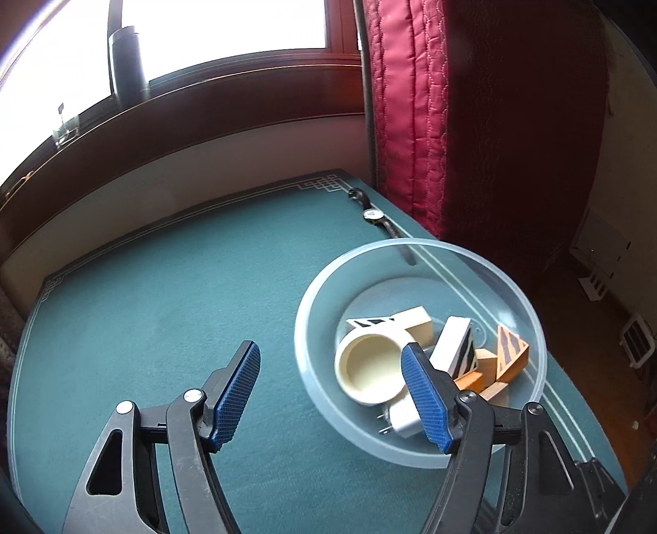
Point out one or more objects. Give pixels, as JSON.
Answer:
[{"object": "clear bowl", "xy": [526, 306]}]

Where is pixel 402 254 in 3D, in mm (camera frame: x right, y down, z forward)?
(85, -27, 283)

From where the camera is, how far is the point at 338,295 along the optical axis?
0.245 metres

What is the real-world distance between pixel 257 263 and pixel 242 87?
311mm

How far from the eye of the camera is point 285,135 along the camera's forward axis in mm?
417

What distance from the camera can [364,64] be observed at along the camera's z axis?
0.994ft

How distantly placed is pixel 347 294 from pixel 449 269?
0.418 feet

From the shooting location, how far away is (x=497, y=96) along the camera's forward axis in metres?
0.215

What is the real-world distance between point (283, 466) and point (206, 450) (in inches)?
4.90

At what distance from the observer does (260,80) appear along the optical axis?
12.77 inches

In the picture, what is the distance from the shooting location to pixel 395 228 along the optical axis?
0.335 meters

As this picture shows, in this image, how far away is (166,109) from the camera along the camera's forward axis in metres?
0.286

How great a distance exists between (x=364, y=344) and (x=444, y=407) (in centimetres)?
10.2

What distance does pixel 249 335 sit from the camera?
23.0 centimetres

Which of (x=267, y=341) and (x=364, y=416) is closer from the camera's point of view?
(x=364, y=416)

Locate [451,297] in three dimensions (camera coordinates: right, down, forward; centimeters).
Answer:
(13.2, 2.0, 24.9)

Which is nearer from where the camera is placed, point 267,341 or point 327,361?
point 327,361

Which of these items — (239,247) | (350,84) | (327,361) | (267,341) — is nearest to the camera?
(327,361)
